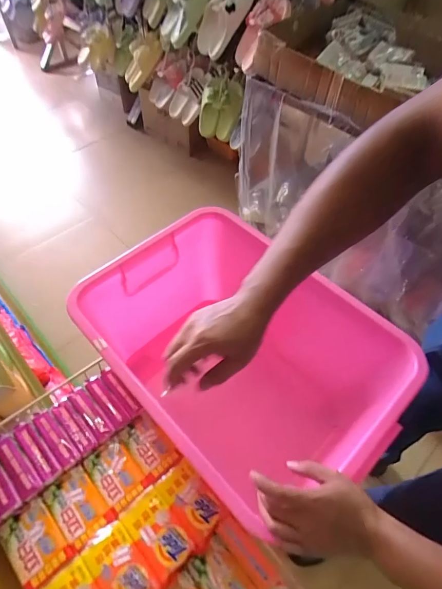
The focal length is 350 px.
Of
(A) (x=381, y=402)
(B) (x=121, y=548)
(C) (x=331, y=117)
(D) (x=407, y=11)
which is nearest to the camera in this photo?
(B) (x=121, y=548)

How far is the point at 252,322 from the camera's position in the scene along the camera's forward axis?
387mm

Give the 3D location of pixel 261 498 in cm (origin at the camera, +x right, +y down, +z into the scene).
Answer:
(4.8, 24.6, 41.8)

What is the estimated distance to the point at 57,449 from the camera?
59.0 cm

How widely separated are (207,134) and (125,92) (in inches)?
33.56

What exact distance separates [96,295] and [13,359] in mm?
327

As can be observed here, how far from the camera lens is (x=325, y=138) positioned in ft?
5.39

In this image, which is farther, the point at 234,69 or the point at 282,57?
the point at 234,69

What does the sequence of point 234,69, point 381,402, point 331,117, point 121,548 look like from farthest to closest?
point 234,69
point 331,117
point 381,402
point 121,548

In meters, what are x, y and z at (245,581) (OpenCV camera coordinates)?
(0.037, 0.443, 0.532)

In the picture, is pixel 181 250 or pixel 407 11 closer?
pixel 181 250

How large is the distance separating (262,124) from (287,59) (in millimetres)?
373

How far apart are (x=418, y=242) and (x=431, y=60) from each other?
56.6cm

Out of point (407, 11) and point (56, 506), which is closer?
point (56, 506)

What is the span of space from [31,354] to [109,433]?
0.58 metres

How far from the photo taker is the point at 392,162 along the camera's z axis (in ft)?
1.14

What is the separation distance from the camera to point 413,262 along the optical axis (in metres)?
1.29

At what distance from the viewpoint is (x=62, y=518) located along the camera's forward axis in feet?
1.75

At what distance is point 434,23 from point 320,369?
111.7 centimetres

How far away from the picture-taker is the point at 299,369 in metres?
0.85

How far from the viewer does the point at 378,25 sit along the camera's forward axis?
1.12 meters

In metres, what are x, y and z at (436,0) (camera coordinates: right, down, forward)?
(0.671, -0.919, 1.126)

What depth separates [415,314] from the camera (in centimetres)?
128.9
